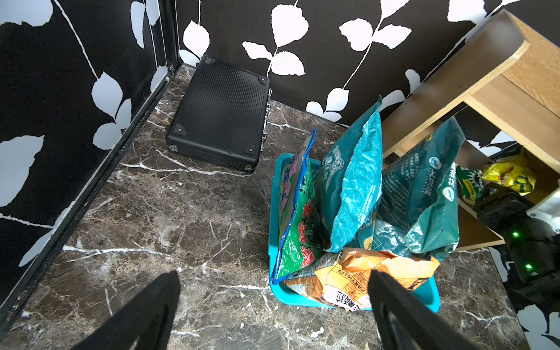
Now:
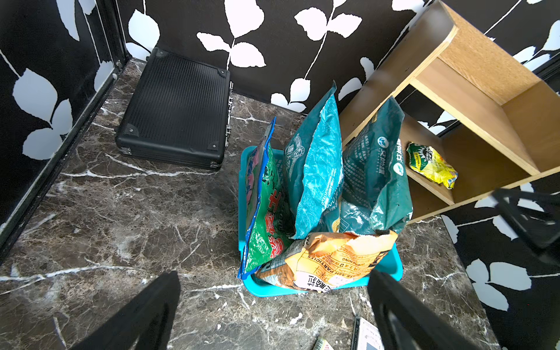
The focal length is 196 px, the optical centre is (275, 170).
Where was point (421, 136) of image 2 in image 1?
[470, 157]
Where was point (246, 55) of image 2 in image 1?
[287, 64]
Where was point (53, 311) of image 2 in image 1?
[105, 283]
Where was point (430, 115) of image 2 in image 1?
[483, 135]
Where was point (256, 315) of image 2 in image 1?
[278, 321]
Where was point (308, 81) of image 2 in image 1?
[346, 91]
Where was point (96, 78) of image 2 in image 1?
[152, 80]
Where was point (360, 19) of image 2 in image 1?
[409, 30]
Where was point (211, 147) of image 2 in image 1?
[247, 151]
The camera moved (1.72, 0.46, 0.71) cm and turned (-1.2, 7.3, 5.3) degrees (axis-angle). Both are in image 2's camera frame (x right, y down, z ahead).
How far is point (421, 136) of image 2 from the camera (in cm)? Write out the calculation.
Same point in image 1: (470, 157)
Lens distortion: small
Corrected for the turn = (470, 157) rotated by (1.2, -7.3, -5.3) degrees = (424, 139)
Disparity in x = 424 - 421 = 3 px, too small to triangulate
Depth by eye ≈ 59.2 cm
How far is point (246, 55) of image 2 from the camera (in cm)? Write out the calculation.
Same point in image 1: (287, 64)
Lens distortion: small, but non-square pixels can throw off triangulation
Depth by eye ≈ 56.3 cm
